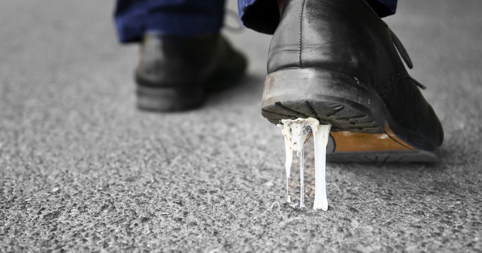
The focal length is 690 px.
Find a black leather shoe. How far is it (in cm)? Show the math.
Position in the image: (183, 70)
Edges: (136, 82), (243, 57)
Span in the image = √((243 - 136)² + (82 - 57)²) = 110 px
True span ≈ 12.4 cm
Distance from the camera = focal length × true span / span in the image = 690 × 12.4 / 110 = 77.8 cm
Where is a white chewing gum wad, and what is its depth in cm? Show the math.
Position in the image: (296, 144)
Edges: (301, 118), (315, 209)
Span in the image = √((315 - 301)² + (209 - 118)²) = 92 px
True span ≈ 7.0 cm
Distance from the camera = focal length × true span / span in the image = 690 × 7.0 / 92 = 52.5 cm
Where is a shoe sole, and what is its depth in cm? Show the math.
Position in the image: (344, 115)
Edges: (267, 78), (434, 161)
Span in the image = √((434 - 267)² + (161 - 78)²) = 186 px
True span ≈ 13.8 cm
Distance from the camera = focal length × true span / span in the image = 690 × 13.8 / 186 = 51.2 cm
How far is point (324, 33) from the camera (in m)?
0.51
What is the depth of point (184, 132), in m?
0.72
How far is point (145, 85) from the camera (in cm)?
77.9
